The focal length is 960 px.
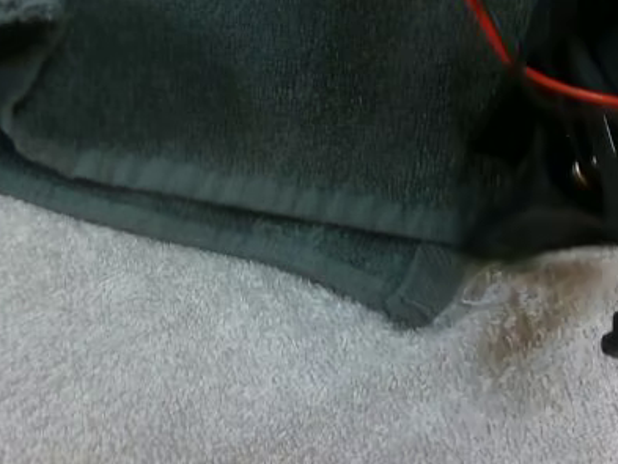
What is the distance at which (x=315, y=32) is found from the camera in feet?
1.093

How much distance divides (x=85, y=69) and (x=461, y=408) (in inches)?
6.58

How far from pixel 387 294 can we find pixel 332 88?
0.242 feet

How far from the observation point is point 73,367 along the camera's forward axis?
30.7 centimetres

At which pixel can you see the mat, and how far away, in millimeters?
(164, 403), 306 millimeters

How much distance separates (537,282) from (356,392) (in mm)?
71

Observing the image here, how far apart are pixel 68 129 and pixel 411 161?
11.4 cm

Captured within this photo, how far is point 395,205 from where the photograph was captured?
0.319 meters

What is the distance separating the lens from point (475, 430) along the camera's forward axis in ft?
1.004

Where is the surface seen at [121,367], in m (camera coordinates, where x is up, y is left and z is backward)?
(-0.043, 0.059, -0.307)

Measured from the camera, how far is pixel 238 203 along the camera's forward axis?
317 millimetres

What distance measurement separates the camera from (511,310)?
0.314m

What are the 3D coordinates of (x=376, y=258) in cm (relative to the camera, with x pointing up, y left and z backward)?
(-0.9, -2.2, -31.7)

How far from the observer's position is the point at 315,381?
0.308 m

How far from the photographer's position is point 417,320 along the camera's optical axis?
313mm
